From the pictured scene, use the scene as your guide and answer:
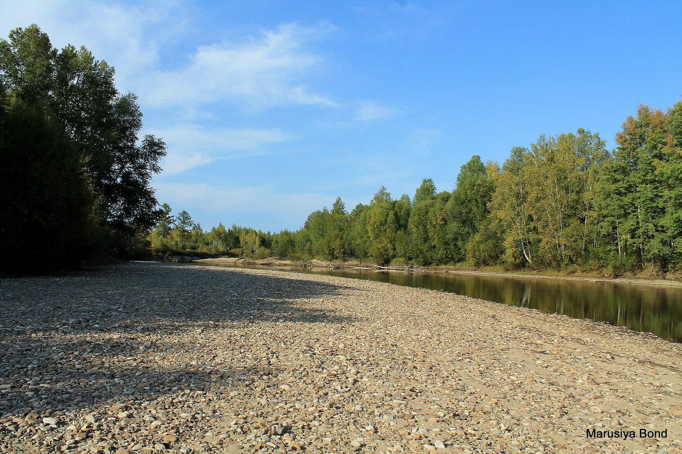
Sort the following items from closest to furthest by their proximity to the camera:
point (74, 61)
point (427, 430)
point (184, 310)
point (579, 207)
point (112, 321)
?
point (427, 430) → point (112, 321) → point (184, 310) → point (74, 61) → point (579, 207)

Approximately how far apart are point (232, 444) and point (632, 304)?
28377 millimetres

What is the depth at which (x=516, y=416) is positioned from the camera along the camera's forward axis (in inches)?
279

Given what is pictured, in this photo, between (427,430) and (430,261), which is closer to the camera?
(427,430)

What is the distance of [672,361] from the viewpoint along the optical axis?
11820 mm

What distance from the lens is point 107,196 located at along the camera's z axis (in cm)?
3400

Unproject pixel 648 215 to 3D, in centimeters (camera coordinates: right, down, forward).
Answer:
(3379, -131, 4181)

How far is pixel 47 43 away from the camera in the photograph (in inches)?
1134

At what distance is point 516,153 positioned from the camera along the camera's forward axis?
7456cm

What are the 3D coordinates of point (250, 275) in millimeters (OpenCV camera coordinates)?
(-7650, 4151, 32344)

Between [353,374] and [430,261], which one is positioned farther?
[430,261]

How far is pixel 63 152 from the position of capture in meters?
22.7

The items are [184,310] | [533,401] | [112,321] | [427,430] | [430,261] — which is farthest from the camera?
[430,261]

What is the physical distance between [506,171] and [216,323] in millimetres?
60316

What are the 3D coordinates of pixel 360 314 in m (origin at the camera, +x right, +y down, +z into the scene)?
(0.84, 3.76, 16.38)

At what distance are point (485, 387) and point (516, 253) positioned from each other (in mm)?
54341

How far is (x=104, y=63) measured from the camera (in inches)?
1257

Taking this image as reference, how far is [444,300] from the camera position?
23.3 meters

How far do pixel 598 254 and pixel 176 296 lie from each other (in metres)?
50.1

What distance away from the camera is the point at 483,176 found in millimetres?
70812

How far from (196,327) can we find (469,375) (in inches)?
322

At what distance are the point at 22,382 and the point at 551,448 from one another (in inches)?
354

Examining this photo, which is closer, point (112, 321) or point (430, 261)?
point (112, 321)
